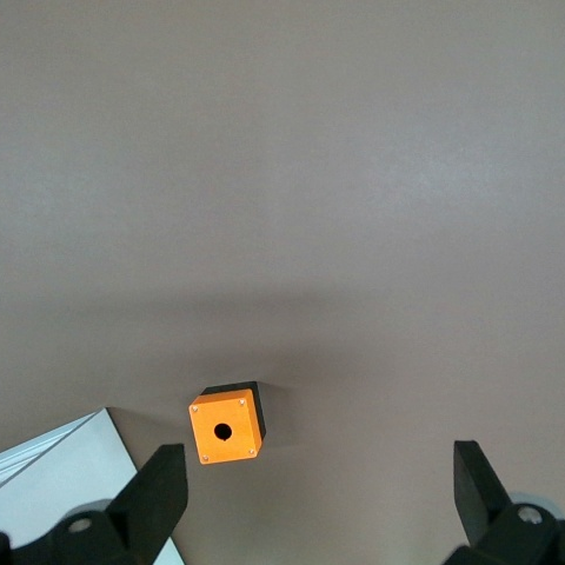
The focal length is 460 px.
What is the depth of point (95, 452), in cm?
55.6
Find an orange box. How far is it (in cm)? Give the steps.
Location: (225, 414)
Opposite edges: (193, 429), (261, 417)
Apparent size = √((261 - 193)² + (429 - 417)²) = 69 px
Physical size ≈ 8.3 cm
Depth = focal length · physical size / apparent size = 460 · 8.3 / 69 = 55.3 cm
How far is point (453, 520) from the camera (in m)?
0.631
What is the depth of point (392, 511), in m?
0.630
